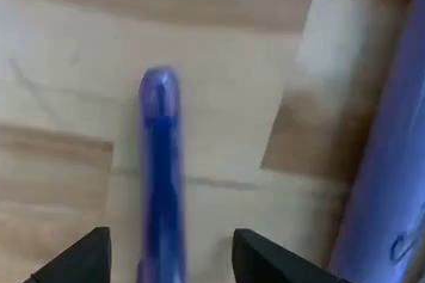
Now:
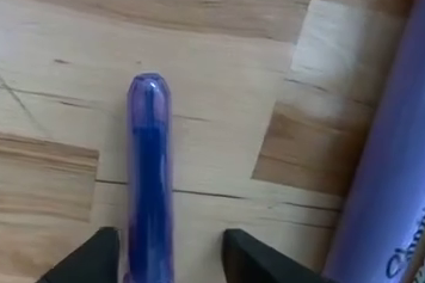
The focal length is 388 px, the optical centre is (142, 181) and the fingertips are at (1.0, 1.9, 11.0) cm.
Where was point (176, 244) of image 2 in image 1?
[188, 233]
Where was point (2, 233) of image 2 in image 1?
[22, 223]
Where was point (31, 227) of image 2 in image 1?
[49, 217]
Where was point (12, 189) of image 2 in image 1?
[30, 180]
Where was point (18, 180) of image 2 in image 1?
[36, 172]
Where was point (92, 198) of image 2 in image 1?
[107, 189]
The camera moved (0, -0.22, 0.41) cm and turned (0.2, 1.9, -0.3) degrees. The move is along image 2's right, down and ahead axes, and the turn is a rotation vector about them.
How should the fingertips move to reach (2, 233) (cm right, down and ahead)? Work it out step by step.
In image 1: (22, 223)
Lens distortion: small
With the camera's turn undone = (22, 223) rotated by (-0.2, -1.9, 0.3) degrees = (7, 224)
Disparity in y = 224 - 233 = -9 px, too small to triangulate
Estimated depth ≈ 9.9 cm
Right of the camera = (x - centre x) * depth / focal length = (2 - 142) * 9.9 / 388 = -3.6 cm
Down from the camera = (y - centre y) * depth / focal length = (233 - 181) * 9.9 / 388 = 1.3 cm
From the fingertips = (right, down, depth) - fingertips = (-3.6, 1.3, 9.9) - (1.0, 1.9, 11.0) = (-4.6, -0.6, -1.1) cm
Between the fingers? maybe
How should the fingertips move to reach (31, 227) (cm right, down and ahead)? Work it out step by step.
In image 1: (49, 217)
Lens distortion: small
With the camera's turn undone = (49, 217) rotated by (-0.2, -1.9, 0.3) degrees = (35, 218)
Disparity in y = 218 - 227 = -9 px, too small to triangulate
Estimated depth ≈ 9.8 cm
Right of the camera = (x - centre x) * depth / focal length = (31 - 142) * 9.8 / 388 = -2.8 cm
Down from the camera = (y - centre y) * depth / focal length = (227 - 181) * 9.8 / 388 = 1.2 cm
From the fingertips = (right, down, depth) - fingertips = (-2.8, 1.2, 9.8) - (1.0, 1.9, 11.0) = (-3.8, -0.7, -1.2) cm
Between the fingers? maybe
